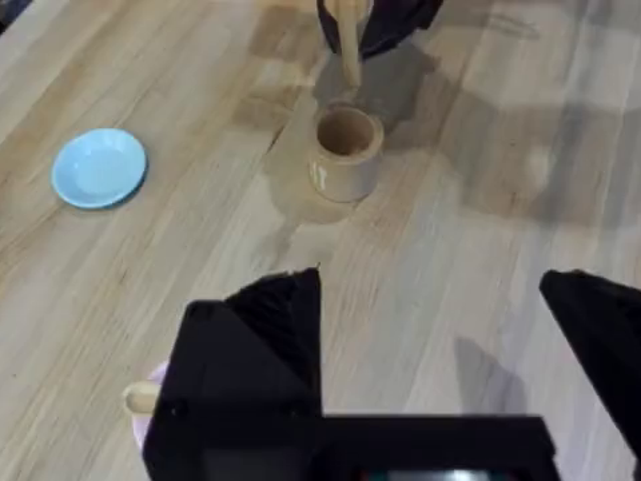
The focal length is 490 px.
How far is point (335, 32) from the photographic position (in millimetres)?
309

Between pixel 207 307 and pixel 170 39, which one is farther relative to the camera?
pixel 170 39

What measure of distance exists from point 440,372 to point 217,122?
0.948 feet

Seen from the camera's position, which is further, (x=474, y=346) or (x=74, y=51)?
(x=74, y=51)

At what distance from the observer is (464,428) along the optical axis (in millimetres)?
91

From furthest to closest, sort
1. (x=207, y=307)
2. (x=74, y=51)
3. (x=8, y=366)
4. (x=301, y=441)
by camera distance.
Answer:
1. (x=74, y=51)
2. (x=8, y=366)
3. (x=207, y=307)
4. (x=301, y=441)

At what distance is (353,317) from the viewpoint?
1.200ft

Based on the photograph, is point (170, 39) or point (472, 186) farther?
point (170, 39)

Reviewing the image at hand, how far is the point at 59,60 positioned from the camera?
0.48 m

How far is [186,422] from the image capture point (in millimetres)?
107

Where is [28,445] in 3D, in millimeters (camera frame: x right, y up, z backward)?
(-200, -140, -332)

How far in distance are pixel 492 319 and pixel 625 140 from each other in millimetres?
213

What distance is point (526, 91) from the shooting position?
45.4 centimetres

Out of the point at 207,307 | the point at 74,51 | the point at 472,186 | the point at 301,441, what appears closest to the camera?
the point at 301,441

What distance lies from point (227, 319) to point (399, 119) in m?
0.35

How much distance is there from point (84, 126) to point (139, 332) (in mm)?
209

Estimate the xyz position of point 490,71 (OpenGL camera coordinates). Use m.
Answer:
(0.162, 0.161, -0.465)

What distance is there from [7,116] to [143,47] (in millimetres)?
143

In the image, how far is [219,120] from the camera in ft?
1.47

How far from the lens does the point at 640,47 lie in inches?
18.65

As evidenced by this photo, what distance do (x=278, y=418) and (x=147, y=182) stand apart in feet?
1.18

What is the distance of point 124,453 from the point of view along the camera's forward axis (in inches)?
12.94

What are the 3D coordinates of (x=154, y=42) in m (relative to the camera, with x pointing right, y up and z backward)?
(-0.167, 0.199, -0.492)
